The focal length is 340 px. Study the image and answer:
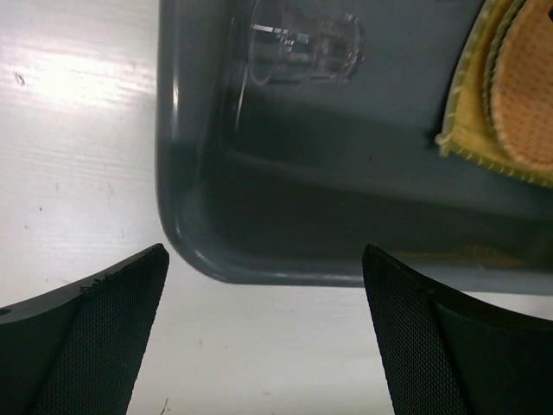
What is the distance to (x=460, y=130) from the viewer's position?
32.1 centimetres

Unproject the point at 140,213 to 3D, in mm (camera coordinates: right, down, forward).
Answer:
(-119, 3, 297)

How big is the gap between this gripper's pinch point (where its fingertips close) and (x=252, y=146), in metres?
0.167

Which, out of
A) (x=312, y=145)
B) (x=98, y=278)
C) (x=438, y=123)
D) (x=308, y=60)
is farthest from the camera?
(x=438, y=123)

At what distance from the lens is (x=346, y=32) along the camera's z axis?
283mm

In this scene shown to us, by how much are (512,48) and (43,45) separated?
0.367 m

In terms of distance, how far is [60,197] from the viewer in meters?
0.275

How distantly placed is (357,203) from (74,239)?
26.1cm

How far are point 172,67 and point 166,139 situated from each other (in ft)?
0.093

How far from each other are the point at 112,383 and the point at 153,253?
0.047m

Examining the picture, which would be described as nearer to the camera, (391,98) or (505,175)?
(391,98)

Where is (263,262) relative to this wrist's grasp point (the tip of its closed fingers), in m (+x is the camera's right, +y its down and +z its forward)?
(-0.001, 0.011, 0.031)

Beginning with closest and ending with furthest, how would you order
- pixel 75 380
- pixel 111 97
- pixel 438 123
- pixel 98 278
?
pixel 75 380 → pixel 98 278 → pixel 111 97 → pixel 438 123

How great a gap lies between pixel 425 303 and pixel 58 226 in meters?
0.297

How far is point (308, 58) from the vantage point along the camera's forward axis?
28.3cm

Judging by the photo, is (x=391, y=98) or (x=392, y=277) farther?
(x=391, y=98)

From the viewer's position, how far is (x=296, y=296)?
1.222 ft

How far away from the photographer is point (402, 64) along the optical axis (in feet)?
1.001

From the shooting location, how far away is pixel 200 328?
0.356 meters

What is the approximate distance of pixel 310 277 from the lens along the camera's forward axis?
0.607 feet

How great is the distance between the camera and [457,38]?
0.308m

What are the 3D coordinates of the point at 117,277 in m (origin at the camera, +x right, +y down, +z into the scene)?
(-0.049, 0.020, 0.103)

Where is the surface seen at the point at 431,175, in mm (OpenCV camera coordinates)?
(164, -37, 357)

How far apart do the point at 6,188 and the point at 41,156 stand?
0.124 feet

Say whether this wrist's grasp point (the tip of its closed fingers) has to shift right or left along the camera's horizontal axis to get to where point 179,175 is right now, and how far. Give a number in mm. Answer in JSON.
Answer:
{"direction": "left", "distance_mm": 36}

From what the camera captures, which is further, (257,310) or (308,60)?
(257,310)

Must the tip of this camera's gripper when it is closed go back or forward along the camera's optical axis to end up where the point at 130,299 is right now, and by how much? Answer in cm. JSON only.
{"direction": "back", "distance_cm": 3.9}
